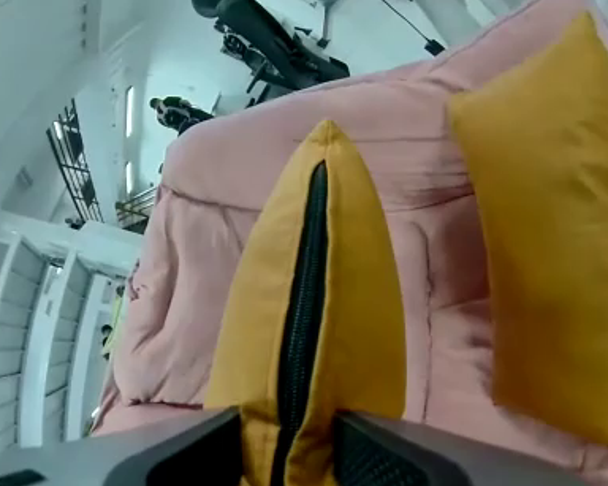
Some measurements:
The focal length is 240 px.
What's the distance from my viewpoint to the zip? Tell me briefly. If something is missing from the image, reply "can't see it". Answer: Looks like 9.7 cm.
is the surface at 333,187 further away than 7.9 cm from cam Answer: yes
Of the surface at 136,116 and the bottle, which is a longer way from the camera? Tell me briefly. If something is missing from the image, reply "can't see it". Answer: can't see it
